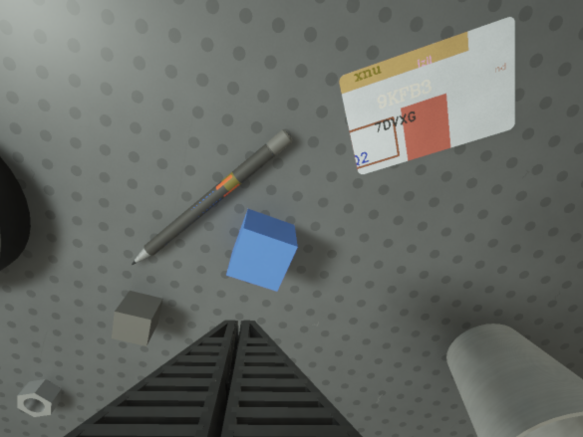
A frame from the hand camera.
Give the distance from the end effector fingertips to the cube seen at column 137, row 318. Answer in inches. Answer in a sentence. The straight-line distance between the gripper tips and the cube seen at column 137, row 318 is 5.0 inches.
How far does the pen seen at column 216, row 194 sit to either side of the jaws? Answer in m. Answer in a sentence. For the fingers to line up with the pen seen at column 216, row 194, the hand should shift 0.022 metres left.
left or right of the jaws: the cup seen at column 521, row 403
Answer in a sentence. Horizontally, the cup seen at column 521, row 403 is offset from the gripper to the right.
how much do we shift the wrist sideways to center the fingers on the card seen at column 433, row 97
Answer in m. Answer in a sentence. Measured sideways from the fingers, the position of the card seen at column 433, row 97 is 0.095 metres right.
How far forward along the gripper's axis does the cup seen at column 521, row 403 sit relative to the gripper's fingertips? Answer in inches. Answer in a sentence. The cup seen at column 521, row 403 lies ahead of the gripper tips, along the gripper axis, by 1.5 inches.
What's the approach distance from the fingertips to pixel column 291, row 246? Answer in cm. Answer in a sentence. Depth-wise, along the approach, pixel column 291, row 246 lies in front of the fingers by 7.3 centimetres.
